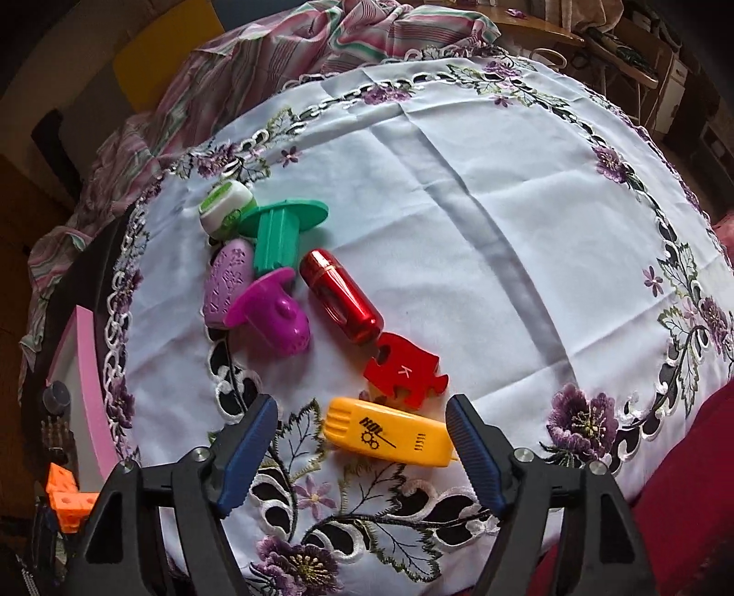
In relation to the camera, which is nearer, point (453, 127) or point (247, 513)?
point (247, 513)

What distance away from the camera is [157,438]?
184mm

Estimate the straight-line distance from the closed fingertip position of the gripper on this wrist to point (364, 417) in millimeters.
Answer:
12

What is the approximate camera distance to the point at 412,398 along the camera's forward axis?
0.481ft

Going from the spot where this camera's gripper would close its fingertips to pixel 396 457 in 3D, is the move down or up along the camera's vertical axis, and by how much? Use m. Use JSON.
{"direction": "down", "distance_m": 0.030}

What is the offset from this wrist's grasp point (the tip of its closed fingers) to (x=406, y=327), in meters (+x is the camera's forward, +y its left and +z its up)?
(0.048, -0.028, 0.032)

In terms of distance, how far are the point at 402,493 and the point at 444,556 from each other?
5.2 centimetres

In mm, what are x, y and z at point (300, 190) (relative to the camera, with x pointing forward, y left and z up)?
(240, 56, 121)

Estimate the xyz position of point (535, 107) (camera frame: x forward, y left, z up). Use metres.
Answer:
(0.223, -0.217, 0.264)

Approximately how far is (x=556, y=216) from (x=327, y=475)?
0.833ft

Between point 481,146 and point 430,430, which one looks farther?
point 481,146

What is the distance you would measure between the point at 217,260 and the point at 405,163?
0.596 feet

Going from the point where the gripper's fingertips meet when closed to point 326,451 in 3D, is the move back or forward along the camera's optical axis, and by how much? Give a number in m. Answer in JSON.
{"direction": "forward", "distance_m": 0.029}

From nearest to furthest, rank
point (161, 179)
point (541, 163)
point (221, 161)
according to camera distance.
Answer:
1. point (541, 163)
2. point (221, 161)
3. point (161, 179)

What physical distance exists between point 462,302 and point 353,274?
3.06 inches

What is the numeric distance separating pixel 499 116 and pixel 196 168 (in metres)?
0.394

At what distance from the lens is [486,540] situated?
116mm

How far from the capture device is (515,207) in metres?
0.187

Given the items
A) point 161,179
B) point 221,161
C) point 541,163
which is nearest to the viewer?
point 541,163

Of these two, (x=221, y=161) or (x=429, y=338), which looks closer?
(x=429, y=338)

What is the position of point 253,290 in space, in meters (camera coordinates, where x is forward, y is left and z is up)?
(0.159, 0.064, 0.018)

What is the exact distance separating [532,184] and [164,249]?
385 mm

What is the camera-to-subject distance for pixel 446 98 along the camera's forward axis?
249 mm

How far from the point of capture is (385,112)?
0.839ft

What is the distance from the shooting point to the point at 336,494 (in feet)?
0.482

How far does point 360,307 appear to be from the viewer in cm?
16.5

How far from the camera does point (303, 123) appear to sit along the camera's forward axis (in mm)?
279
